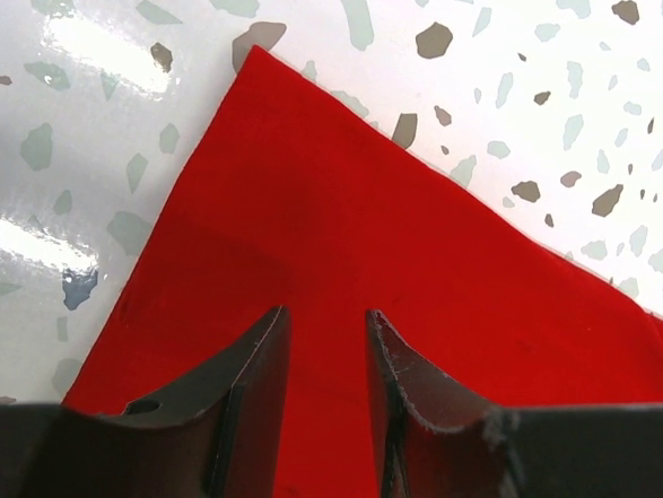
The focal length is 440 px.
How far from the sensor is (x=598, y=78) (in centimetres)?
22.5

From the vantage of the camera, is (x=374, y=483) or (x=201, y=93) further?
(x=374, y=483)

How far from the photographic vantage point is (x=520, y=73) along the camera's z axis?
211 millimetres

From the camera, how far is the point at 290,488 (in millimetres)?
225

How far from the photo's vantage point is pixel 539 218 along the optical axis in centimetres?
23.4

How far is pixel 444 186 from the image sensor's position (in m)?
0.202

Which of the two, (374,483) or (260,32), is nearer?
(260,32)

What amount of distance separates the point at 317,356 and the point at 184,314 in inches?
2.55

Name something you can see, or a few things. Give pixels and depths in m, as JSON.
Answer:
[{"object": "flat red cloth", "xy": [355, 219], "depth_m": 0.200}]

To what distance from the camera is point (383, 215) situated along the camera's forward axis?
203 millimetres

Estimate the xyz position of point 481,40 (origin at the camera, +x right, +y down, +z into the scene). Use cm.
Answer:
(7.1, -9.8, 20.1)

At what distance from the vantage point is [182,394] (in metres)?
0.079

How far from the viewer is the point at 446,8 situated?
19.3cm

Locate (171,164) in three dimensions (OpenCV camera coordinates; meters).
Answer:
(-0.063, -0.033, 0.176)

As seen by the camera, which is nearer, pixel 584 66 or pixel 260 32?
pixel 260 32

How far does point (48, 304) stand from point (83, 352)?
0.024 metres

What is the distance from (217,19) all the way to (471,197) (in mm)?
133

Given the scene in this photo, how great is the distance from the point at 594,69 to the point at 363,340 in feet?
0.611
